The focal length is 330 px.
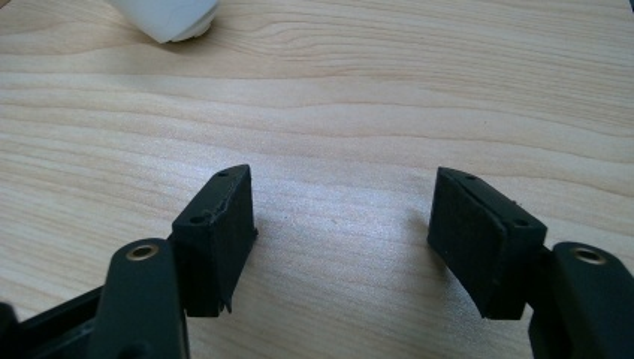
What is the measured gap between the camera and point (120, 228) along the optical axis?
107 millimetres

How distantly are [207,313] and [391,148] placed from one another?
0.278 ft

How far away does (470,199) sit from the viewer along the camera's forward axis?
0.074 meters

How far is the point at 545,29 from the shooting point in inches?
6.24

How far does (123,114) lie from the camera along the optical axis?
0.130m

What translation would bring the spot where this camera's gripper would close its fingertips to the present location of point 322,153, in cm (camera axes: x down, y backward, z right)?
(-1.6, -0.9, -0.7)

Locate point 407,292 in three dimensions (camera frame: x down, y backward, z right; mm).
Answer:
(34, -98, 27)

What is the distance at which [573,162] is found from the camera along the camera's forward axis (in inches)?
4.77

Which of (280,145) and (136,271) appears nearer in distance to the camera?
(136,271)

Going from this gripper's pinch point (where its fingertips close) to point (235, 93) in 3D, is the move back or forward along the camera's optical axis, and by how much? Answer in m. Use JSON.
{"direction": "forward", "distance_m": 0.024}

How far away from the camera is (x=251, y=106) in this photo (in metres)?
0.132

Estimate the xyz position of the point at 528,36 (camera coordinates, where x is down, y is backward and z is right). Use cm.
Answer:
(-6.9, -15.6, 10.3)

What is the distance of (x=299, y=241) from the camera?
4.14 inches

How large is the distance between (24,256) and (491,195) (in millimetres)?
136

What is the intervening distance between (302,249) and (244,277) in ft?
0.065

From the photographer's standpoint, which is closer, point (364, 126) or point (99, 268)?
point (99, 268)

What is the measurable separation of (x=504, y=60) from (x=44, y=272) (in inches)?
7.69

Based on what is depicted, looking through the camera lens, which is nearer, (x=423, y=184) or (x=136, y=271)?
(x=136, y=271)

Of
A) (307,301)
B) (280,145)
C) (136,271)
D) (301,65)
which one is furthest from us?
(301,65)

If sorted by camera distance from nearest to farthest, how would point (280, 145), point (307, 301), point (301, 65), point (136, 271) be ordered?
point (136, 271) < point (307, 301) < point (280, 145) < point (301, 65)

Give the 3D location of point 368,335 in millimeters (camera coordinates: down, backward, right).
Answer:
(44, -92, 15)

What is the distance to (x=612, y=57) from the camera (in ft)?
0.490

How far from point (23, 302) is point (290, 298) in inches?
3.09

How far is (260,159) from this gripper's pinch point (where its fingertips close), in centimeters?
3.3

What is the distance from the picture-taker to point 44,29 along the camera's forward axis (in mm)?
155

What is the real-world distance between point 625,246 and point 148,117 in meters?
0.176

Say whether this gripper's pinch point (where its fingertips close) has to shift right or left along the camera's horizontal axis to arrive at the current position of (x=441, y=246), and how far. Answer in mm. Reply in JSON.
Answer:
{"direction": "right", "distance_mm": 26}
